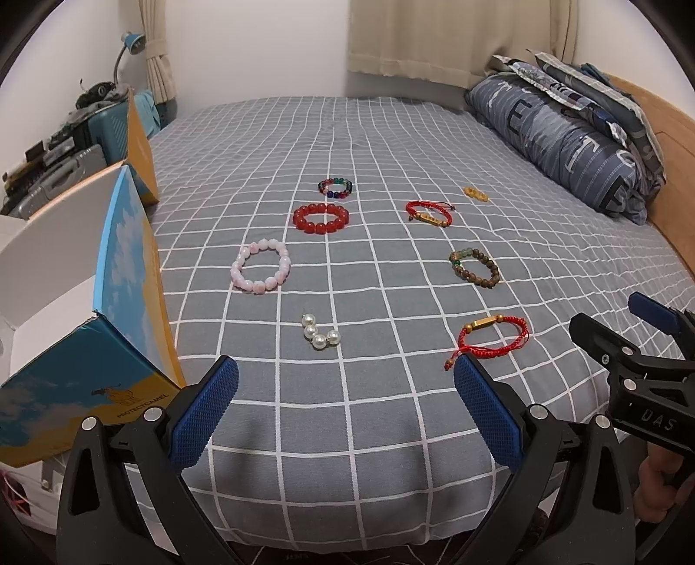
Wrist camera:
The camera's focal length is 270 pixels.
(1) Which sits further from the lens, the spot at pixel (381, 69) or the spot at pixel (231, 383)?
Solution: spot at pixel (381, 69)
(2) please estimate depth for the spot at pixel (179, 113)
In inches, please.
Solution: 36.8
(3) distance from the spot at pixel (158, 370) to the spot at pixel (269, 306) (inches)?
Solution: 4.7
